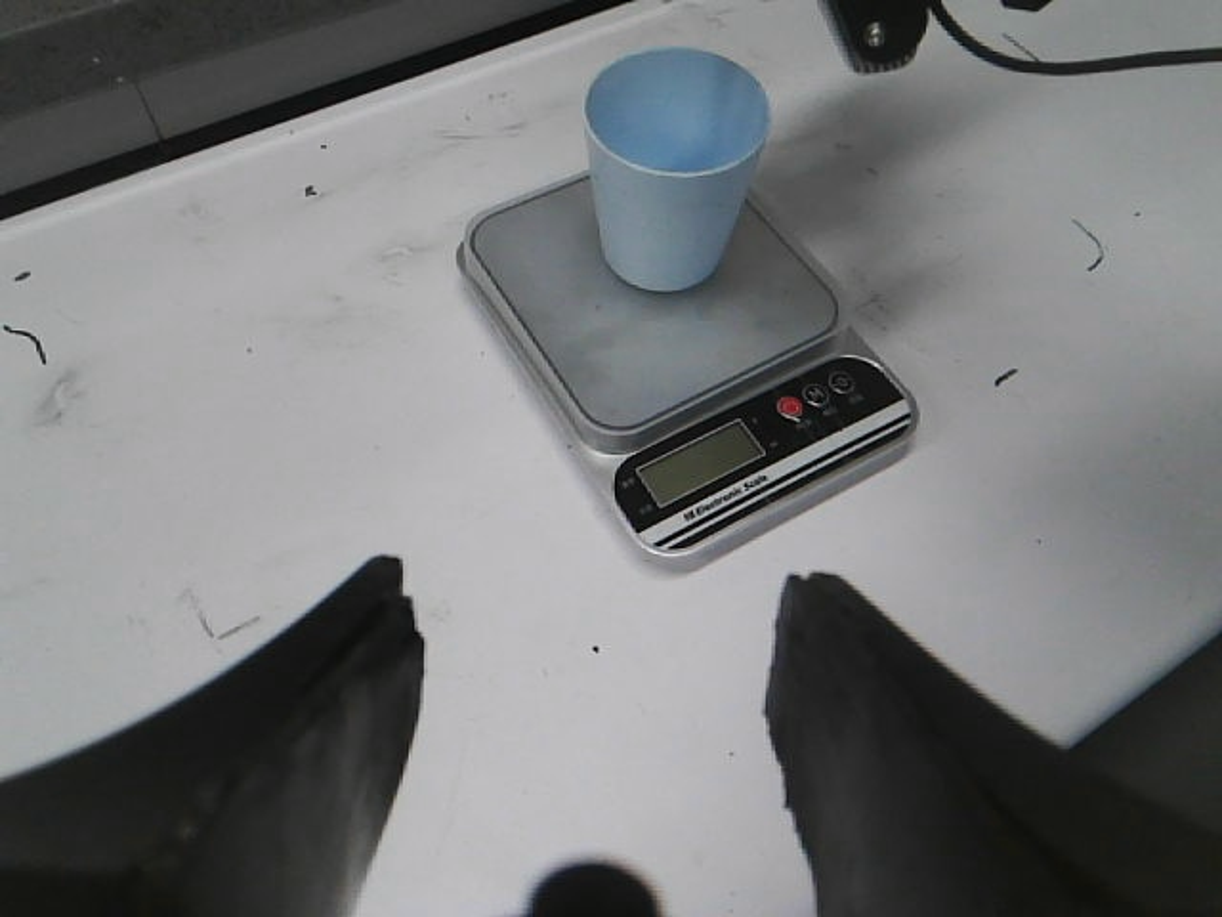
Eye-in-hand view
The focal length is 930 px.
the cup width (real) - 6.5 cm
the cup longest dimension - 10.1 cm
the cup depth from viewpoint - 41.2 cm
